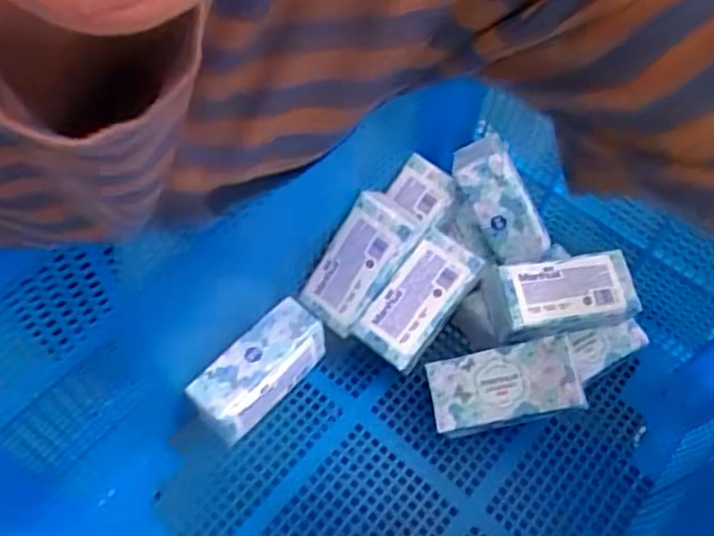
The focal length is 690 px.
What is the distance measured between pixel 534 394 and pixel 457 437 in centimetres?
13.2

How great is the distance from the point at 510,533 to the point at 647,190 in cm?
70.0

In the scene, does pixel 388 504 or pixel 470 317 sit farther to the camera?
pixel 470 317

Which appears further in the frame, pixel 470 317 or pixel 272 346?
pixel 470 317

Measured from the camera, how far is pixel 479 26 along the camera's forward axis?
240 millimetres

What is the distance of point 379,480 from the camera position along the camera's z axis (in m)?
0.851

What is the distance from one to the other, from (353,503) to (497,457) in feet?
0.627

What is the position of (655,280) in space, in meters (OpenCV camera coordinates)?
(0.382, 0.016, 0.891)

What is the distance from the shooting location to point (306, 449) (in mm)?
867

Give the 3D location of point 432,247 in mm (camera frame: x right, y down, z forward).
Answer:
(95, -26, 877)

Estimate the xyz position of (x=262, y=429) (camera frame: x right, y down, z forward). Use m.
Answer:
(-0.119, 0.203, 0.872)

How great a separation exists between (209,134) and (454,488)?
0.678 m

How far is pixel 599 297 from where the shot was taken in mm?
847

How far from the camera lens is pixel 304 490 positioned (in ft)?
2.774

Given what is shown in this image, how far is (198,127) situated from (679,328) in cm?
80.5

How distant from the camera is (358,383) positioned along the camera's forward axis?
2.972 ft

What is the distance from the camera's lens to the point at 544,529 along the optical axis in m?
0.845

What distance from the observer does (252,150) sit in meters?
0.290

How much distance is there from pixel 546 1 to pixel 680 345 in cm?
81.7

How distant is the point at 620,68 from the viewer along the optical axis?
0.218 m
